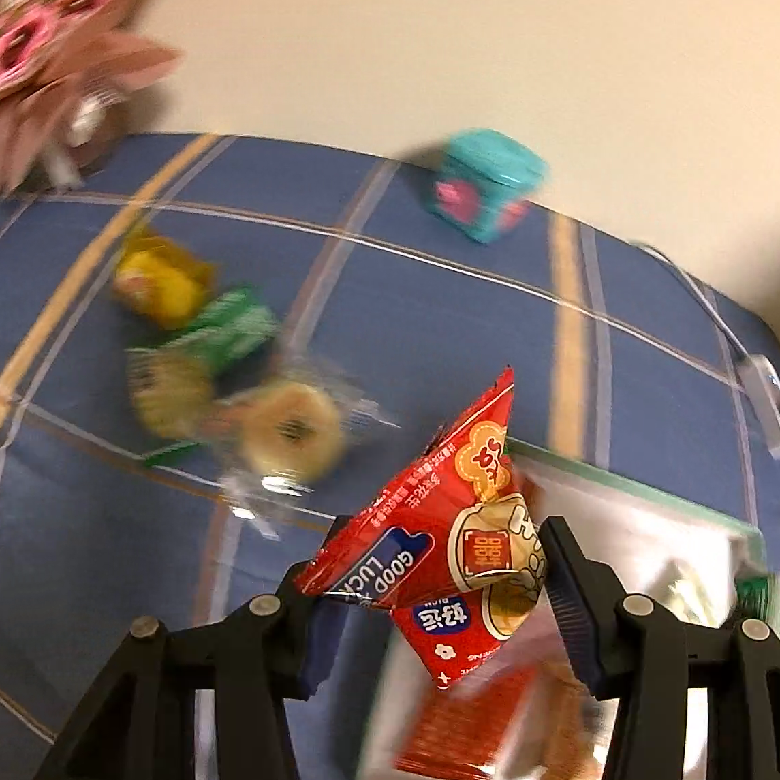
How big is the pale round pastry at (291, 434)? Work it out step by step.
Physical span ≈ 5.3 cm
Edges: (291, 380), (291, 481)
Span in the image = 481 - 380 = 101 px
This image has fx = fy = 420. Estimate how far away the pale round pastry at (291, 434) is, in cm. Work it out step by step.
Depth = focal length · physical span / span in the image = 420 · 5.3 / 101 = 22.0 cm
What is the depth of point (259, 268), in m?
0.288
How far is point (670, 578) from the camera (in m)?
0.270
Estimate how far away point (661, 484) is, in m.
0.306
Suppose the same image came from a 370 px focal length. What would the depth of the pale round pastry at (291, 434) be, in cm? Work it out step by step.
Depth = focal length · physical span / span in the image = 370 · 5.3 / 101 = 19.4 cm
